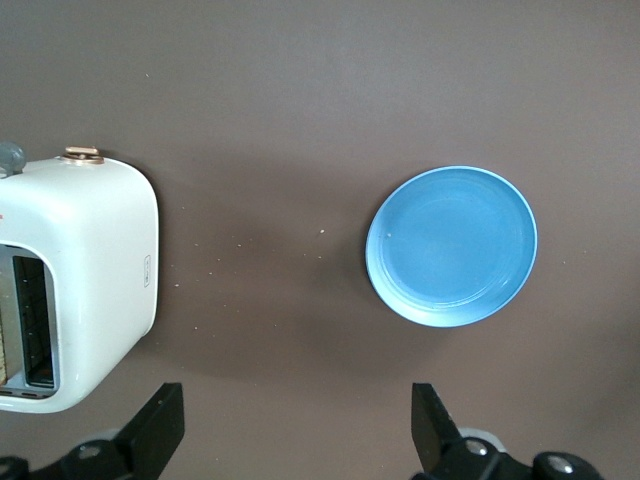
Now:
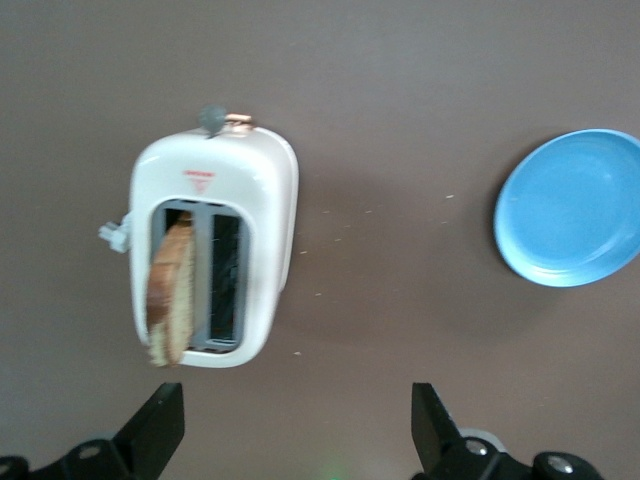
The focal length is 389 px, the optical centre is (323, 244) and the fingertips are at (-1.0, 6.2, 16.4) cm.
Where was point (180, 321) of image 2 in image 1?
out of view
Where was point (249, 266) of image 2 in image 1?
[56, 310]
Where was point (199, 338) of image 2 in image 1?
[15, 382]
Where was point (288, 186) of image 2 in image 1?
[111, 225]
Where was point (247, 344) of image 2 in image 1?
[65, 390]
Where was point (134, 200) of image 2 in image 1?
out of view
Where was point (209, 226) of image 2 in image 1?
[11, 267]
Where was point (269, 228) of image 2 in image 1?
[71, 272]
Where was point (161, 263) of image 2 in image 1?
out of view
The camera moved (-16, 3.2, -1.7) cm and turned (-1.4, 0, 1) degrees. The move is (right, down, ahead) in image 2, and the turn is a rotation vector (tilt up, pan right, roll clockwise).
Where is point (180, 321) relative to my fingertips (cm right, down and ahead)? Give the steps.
Match in image 1: out of view, so can't triangulate
Depth ≈ 31.8 cm
Right of the camera = (x - centre x) * depth / focal length = (180 - 323) * 31.8 / 389 = -11.7 cm
Down from the camera = (y - centre y) * depth / focal length = (321 - 244) * 31.8 / 389 = 6.3 cm
From the fingertips = (right, down, depth) - fingertips = (-11.7, 6.3, 31.8) - (-1.0, 6.2, 16.4) = (-10.7, 0.1, 15.4) cm
Would closing now pinch that exact spot? no
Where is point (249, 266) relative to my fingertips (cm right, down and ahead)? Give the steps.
Match in image 1: (56, 310)
Lens distortion: small
Without the rotation = (56, 310) rotated by (1.4, 0, -1) degrees = (58, 305)
Shift in x = 58 - 249 = -191 px
Pixels from centre = 58 - 323 = -265 px
Depth = (focal length * move right - pixels from centre * move ahead) / shift = (389 * (-16) - (-265) * (-1.7)) / (-191) = (-6224 - 450.5) / (-191) = -6674.5 / (-191) = 34.9 cm
Right of the camera = (x - centre x) * depth / focal length = (249 - 323) * 34.9 / 389 = -6.6 cm
Down from the camera = (y - centre y) * depth / focal length = (266 - 244) * 34.9 / 389 = 2.0 cm
From the fingertips = (right, down, depth) - fingertips = (-6.6, 2.0, 34.9) - (-1.0, 6.2, 16.4) = (-5.6, -4.2, 18.5) cm
Would closing now pinch that exact spot? no
